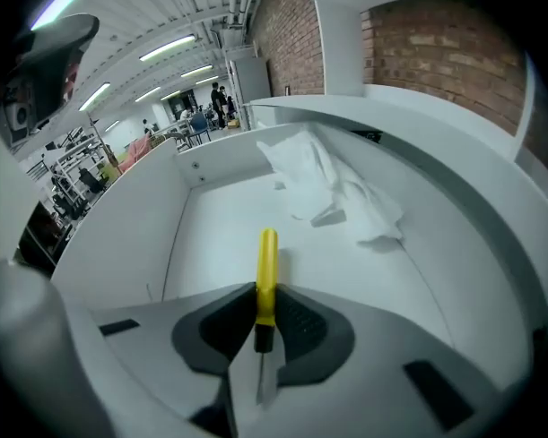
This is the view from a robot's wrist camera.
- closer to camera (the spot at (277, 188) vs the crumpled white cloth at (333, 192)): the crumpled white cloth at (333, 192)
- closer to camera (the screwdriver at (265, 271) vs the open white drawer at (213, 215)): the screwdriver
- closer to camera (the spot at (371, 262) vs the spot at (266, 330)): the spot at (266, 330)
